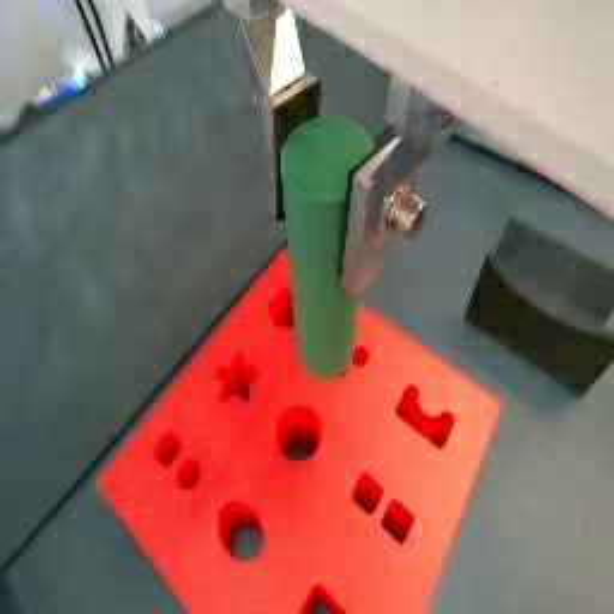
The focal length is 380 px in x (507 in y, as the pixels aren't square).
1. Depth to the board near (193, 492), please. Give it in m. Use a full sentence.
The estimated depth of the board near (193, 492) from the camera is 0.281 m.
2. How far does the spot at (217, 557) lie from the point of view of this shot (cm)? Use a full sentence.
The camera sees the spot at (217, 557) at a depth of 25.9 cm.
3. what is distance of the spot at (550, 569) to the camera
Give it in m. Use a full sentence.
From the lens, the spot at (550, 569) is about 0.289 m away.
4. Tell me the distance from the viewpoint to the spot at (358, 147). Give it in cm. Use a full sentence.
From the viewpoint of this photo, the spot at (358, 147) is 13.0 cm away.
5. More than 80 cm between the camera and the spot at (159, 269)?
No.
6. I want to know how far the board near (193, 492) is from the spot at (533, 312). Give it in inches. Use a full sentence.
The Euclidean distance from the board near (193, 492) to the spot at (533, 312) measures 12.6 in.
